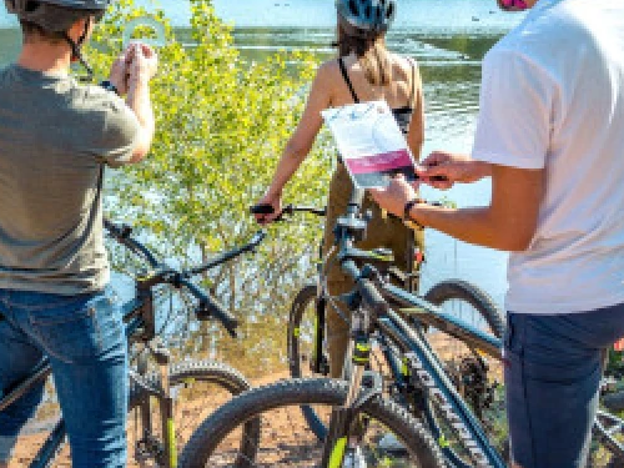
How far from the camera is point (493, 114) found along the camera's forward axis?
101 inches

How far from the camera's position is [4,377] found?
3.66m

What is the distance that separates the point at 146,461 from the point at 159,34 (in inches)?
227

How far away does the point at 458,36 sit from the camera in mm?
42521

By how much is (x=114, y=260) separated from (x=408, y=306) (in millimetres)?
5864

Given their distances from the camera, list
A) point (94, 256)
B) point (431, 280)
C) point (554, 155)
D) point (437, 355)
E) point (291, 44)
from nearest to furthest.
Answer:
point (554, 155)
point (94, 256)
point (437, 355)
point (431, 280)
point (291, 44)

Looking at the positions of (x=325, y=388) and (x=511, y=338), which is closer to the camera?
(x=511, y=338)

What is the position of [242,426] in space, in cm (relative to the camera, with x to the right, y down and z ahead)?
(-26, 71, 412)

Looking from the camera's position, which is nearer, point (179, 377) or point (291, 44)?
point (179, 377)

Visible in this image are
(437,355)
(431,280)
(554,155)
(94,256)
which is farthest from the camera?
(431,280)

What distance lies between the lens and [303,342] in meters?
6.59

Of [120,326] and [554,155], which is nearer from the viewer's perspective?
[554,155]

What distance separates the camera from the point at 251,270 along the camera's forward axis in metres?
9.15

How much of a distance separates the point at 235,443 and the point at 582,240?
1.83m

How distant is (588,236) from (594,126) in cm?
27

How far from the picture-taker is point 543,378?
2784 millimetres

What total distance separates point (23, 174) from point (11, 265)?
313 millimetres

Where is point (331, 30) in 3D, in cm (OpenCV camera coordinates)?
(76, -818, 4437)

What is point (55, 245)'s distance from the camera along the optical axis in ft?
10.7

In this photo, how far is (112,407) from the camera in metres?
3.45

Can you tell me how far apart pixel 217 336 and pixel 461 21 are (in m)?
45.0

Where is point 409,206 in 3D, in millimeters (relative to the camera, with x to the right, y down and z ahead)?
(258, -75, 2991)

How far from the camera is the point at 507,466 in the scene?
370 cm
